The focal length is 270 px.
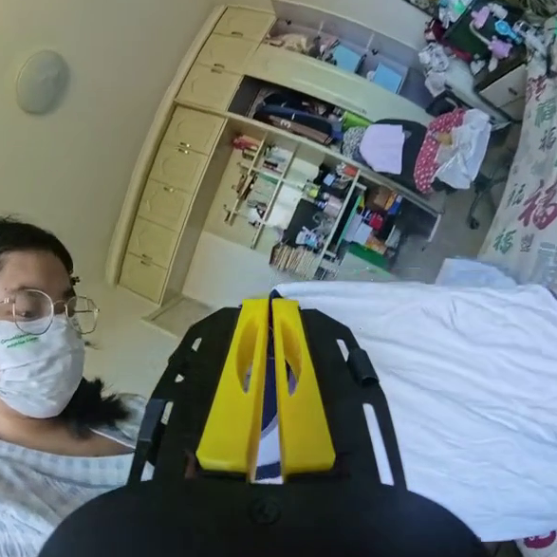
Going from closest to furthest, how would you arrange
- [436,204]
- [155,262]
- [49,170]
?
[49,170] → [436,204] → [155,262]

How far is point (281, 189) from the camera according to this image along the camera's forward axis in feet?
7.85

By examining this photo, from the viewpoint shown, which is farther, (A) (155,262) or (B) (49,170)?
(A) (155,262)

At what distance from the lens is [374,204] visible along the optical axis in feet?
6.64

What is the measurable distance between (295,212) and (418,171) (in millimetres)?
1235

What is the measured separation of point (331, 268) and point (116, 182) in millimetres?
1866

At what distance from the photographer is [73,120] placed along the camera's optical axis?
1139 mm

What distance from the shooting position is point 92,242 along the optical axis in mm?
1839

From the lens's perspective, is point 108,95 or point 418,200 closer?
point 108,95

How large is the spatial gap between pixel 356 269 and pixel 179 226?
1.53 m

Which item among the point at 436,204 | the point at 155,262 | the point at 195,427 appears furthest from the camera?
the point at 155,262

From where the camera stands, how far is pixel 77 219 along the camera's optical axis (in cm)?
156.2

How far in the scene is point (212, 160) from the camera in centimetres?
209.7

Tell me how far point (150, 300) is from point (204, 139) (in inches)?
60.01

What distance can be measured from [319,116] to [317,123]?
3.67 inches

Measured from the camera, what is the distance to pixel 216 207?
2508 mm

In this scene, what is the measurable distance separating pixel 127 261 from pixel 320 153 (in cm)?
196.0

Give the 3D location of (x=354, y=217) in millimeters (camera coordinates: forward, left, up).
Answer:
(2185, -637, 517)

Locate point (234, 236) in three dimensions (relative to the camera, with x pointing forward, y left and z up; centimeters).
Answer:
(257.4, 42.4, 41.1)

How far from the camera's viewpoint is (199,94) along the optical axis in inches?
73.67

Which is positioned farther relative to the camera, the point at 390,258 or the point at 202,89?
the point at 390,258

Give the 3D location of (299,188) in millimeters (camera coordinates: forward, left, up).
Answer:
(2367, -191, 820)

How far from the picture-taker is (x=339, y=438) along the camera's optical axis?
60mm
